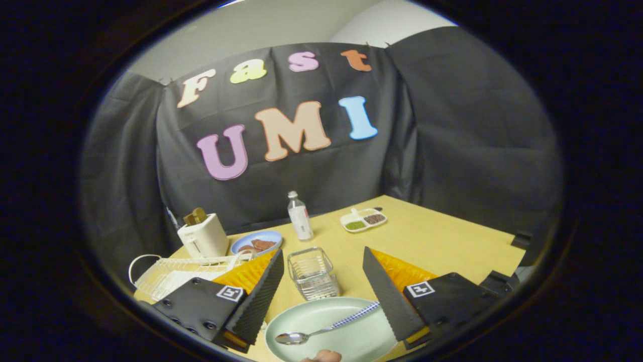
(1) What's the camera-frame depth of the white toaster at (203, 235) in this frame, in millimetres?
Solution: Roughly 399 mm from the viewpoint.
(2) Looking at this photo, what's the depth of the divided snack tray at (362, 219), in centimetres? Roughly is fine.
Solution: I'd say 59 cm.
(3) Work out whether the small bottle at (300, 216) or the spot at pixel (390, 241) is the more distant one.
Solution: The small bottle at (300, 216), it's more distant.
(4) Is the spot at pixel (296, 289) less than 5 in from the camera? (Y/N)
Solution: N
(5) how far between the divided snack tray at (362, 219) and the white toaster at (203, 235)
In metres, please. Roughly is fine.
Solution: About 0.56 m, straight-line.
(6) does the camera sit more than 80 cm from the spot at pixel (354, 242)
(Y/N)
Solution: N
